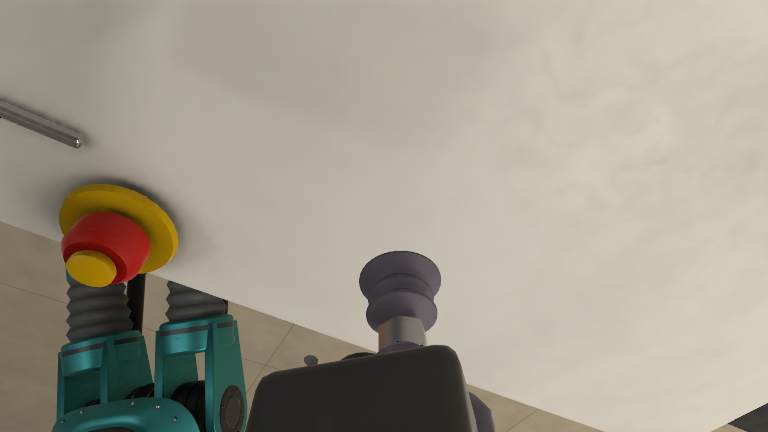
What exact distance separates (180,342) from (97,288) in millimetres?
200

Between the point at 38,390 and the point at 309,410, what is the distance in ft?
8.01

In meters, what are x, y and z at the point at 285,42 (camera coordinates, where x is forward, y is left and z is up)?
(0.280, 0.063, 0.110)

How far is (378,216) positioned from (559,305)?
8.16 inches

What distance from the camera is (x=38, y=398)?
6.283ft

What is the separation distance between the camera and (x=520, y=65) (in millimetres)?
290

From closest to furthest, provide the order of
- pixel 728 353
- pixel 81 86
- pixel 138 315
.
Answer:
pixel 81 86
pixel 728 353
pixel 138 315

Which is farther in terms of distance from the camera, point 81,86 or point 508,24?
point 81,86

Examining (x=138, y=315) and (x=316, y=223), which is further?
(x=138, y=315)

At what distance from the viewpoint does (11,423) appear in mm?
2036

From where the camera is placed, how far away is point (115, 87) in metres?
0.30

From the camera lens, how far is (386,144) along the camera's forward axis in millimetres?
324

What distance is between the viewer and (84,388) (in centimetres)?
74.4

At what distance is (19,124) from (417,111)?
27.4cm

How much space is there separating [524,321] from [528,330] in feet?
0.05

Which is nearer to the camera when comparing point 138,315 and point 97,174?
point 97,174

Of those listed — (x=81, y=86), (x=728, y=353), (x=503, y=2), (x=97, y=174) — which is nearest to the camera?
(x=503, y=2)

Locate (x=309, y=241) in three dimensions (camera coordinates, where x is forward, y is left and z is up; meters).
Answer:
(0.379, 0.064, -0.022)

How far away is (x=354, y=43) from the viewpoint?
28.1 cm

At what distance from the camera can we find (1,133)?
316 mm

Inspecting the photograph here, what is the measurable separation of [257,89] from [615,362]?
46.2 centimetres

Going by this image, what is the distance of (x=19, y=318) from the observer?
1604mm

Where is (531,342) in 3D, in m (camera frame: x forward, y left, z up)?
(0.464, -0.155, -0.133)
